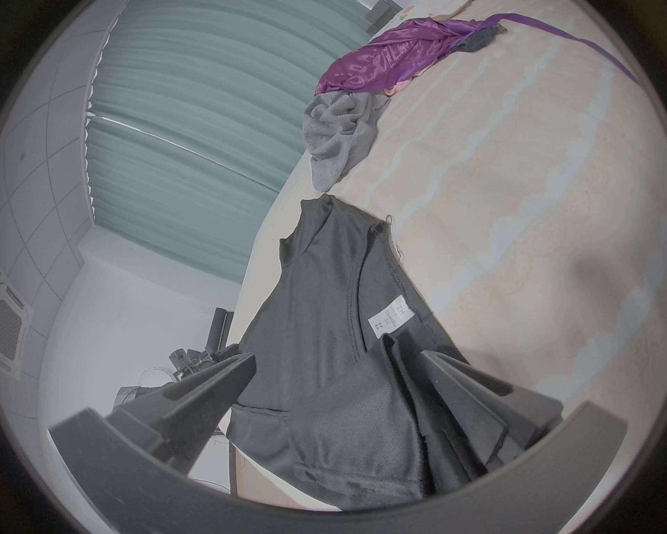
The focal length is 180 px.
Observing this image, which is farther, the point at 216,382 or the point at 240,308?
the point at 240,308

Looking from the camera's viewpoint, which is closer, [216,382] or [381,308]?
[216,382]

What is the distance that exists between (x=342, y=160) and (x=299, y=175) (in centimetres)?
59.6

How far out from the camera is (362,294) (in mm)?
163

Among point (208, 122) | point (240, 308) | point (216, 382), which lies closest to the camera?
point (216, 382)

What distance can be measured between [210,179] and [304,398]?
77.99 inches

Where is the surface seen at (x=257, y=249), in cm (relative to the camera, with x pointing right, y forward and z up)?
(-45.0, 102.2, 10.2)

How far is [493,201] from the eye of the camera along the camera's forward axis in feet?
0.290

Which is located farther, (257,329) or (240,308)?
(240,308)

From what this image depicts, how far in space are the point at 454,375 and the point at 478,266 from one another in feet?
0.210

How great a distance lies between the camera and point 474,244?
94 millimetres

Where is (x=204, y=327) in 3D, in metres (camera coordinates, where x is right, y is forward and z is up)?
(-1.674, 1.968, -0.787)

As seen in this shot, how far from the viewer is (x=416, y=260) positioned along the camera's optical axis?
0.129 meters

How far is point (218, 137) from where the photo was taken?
1151mm

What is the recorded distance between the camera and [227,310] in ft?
7.590

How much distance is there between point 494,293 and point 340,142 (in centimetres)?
28.5

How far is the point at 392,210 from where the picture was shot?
168 millimetres

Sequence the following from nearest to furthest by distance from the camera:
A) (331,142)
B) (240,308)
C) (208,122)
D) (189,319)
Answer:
(331,142) < (240,308) < (208,122) < (189,319)

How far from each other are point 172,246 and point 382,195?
2.730 meters

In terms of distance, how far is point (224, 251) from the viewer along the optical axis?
7.033 ft

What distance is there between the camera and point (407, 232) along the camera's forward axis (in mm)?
144

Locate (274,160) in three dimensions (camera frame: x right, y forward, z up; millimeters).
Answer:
(-514, 1390, 928)

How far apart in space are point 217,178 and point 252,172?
1.237ft
